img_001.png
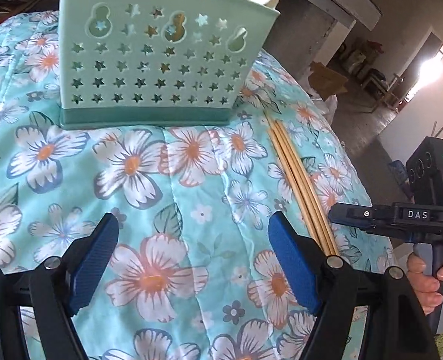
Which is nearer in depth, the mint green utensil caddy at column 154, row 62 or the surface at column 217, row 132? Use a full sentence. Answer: Of the mint green utensil caddy at column 154, row 62 and the surface at column 217, row 132, nearest the camera position is the mint green utensil caddy at column 154, row 62.
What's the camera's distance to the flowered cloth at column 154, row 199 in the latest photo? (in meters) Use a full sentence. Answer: The distance from the camera to the flowered cloth at column 154, row 199 in the latest photo is 0.18 m.
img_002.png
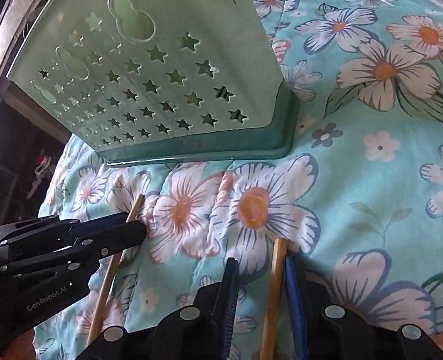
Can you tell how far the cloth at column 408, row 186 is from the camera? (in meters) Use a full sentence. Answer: The distance from the camera to the cloth at column 408, row 186 is 0.09 m.
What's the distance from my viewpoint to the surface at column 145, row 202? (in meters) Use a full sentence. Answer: The picture puts the surface at column 145, row 202 at a depth of 0.18 m.
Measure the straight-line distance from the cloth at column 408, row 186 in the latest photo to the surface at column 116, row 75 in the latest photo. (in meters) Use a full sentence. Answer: The surface at column 116, row 75 in the latest photo lies at a distance from the cloth at column 408, row 186 in the latest photo of about 0.16 m.
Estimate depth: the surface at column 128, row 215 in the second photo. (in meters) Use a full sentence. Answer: Seen from the camera, the surface at column 128, row 215 in the second photo lies at a depth of 0.18 m.
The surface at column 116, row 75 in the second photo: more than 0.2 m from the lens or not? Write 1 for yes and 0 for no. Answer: 0
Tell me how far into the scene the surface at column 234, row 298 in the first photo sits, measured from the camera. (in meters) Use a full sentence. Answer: The z-distance from the camera to the surface at column 234, row 298 in the first photo is 0.17 m.
